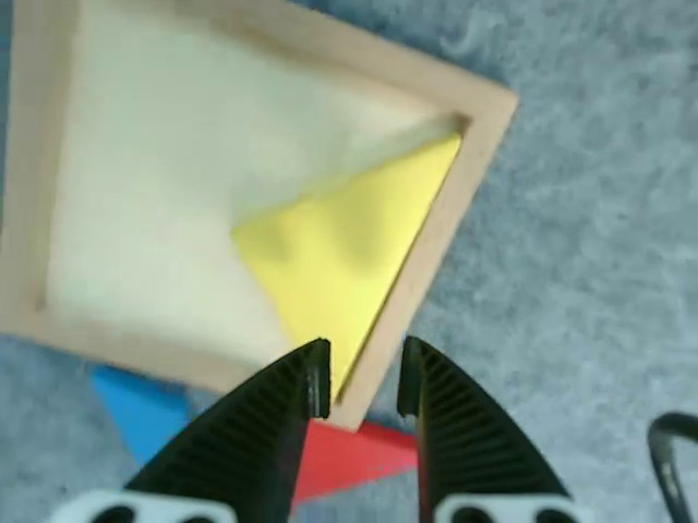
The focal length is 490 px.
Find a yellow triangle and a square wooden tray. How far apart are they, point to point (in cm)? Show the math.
Yellow triangle: at (325, 255), depth ~ 14.0 cm
Square wooden tray: at (45, 24), depth ~ 11.8 cm
Gap across the image ~ 8.6 cm
Depth gap = 14.0 - 11.8 = 2.2 cm
Total distance = sqrt(gap across the image**2 + depth gap**2) = sqrt(8.6**2 + 2.2**2) = 8.9 cm
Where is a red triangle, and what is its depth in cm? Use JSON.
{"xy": [340, 460], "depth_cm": 18.0}
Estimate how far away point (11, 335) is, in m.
0.17
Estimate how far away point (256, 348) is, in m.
0.16
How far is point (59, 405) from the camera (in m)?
0.18
